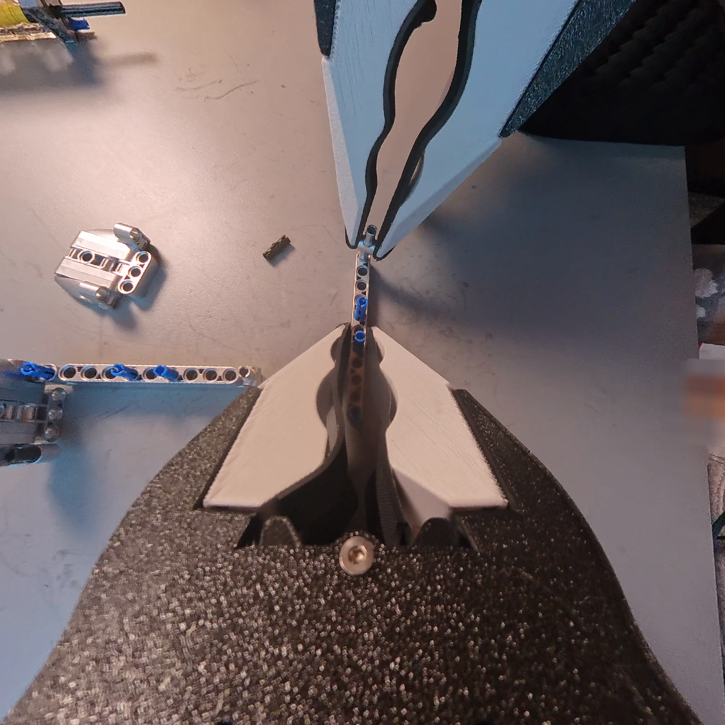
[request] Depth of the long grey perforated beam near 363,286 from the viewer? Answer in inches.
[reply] I'd estimate 6.2 inches.
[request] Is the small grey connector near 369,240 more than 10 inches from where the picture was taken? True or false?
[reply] False.
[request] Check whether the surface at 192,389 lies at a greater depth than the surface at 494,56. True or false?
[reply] True.
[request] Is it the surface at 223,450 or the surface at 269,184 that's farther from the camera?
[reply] That would be the surface at 269,184.
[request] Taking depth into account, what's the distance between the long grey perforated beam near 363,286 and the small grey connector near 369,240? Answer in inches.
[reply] Approximately 0.9 inches.
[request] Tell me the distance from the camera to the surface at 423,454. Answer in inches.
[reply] The camera is 2.9 inches from the surface at 423,454.
